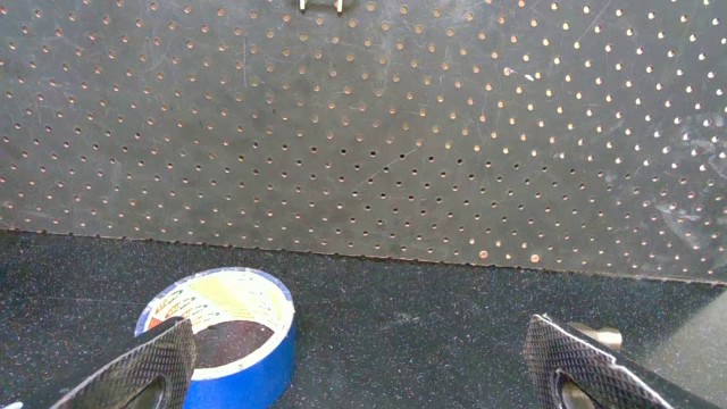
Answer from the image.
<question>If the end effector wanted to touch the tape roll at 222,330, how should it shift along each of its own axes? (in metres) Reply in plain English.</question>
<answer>I'd say 0.108 meters to the left, 0.140 meters down and 0.128 meters forward.</answer>
